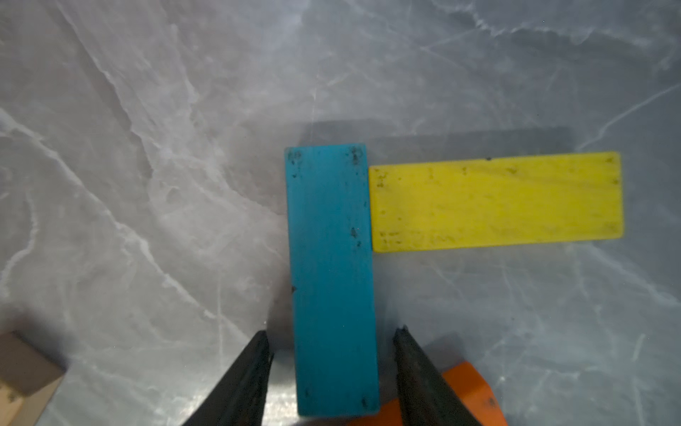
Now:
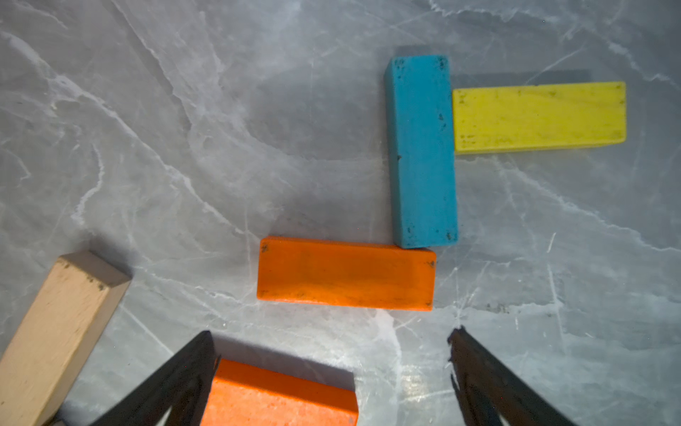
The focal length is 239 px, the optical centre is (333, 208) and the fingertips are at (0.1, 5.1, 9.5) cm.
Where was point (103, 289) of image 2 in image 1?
[15, 400]
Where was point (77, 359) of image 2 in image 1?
out of view
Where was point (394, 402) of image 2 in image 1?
out of view
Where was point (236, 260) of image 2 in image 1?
[203, 353]
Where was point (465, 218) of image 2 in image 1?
[517, 309]
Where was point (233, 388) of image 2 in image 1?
out of view
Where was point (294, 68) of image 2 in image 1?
[291, 100]
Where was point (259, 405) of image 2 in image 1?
out of view
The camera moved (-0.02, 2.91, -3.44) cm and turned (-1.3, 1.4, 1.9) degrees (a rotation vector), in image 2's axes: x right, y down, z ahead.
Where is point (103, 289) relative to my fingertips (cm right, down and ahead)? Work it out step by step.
Match in image 1: (15, 400)
Lens distortion: small
Without the rotation = (15, 400) rotated by (1.3, -1.4, -1.9) degrees = (11, 408)
Parallax in y = 408 − 289 = 119 px
Pixels from centre = 408 − 208 = 200 px
Depth = (focal length × move down − pixels from centre × move ahead) / parallax = (239 × 2.91 − 200 × (-3.44)) / 119 = (695.49 − (-688)) / 119 = 1383.49 / 119 = 11.6 cm
Right of the camera ≈ -11.2 cm
Down from the camera ≈ 3.7 cm
From the fingertips = (right, down, depth) − fingertips = (-11.2, 3.7, 11.6) − (0.1, 5.1, 9.5) = (-11.3, -1.4, 2.1) cm
Between the fingers? no
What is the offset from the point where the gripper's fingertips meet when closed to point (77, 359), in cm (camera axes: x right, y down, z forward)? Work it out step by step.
Match in image 1: out of view, so can't triangulate
Estimated depth ≈ 12.5 cm
Right of the camera ≈ -13.4 cm
Down from the camera ≈ 7.4 cm
From the fingertips = (right, down, depth) − fingertips = (-13.4, 7.4, 12.5) − (0.1, 5.1, 9.5) = (-13.5, 2.3, 3.0) cm
Between the fingers? no
